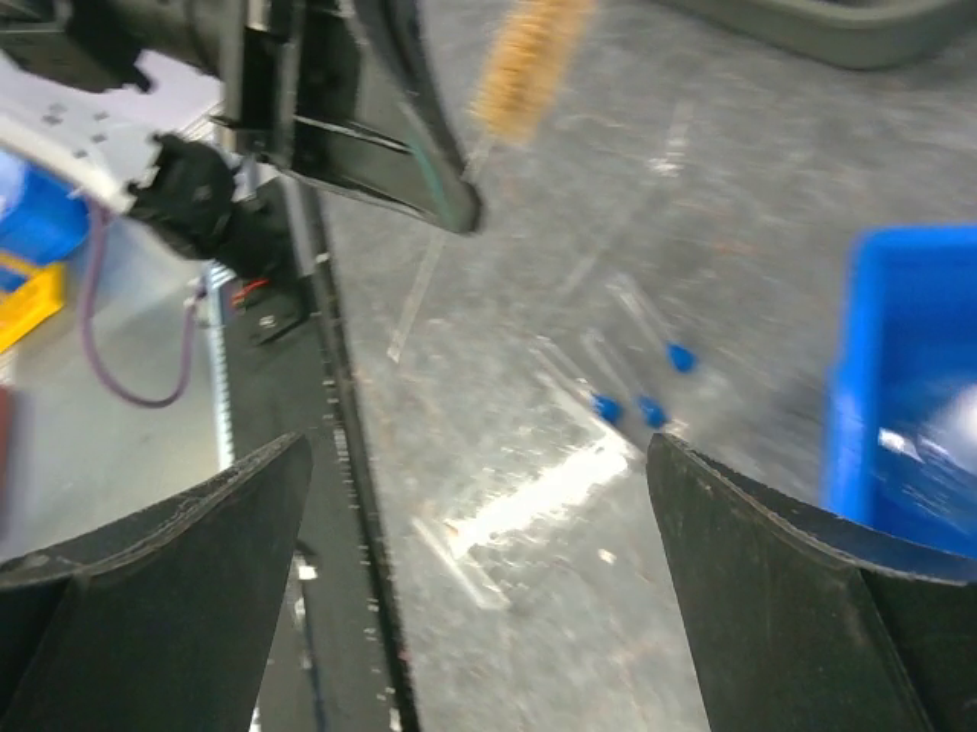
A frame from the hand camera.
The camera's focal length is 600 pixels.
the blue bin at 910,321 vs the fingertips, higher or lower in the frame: Higher.
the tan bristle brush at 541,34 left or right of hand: Right.
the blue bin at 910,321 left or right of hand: Right.
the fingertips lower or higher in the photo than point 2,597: Higher.
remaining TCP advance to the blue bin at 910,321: 14.9 centimetres.
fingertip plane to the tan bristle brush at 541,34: 12.0 centimetres.
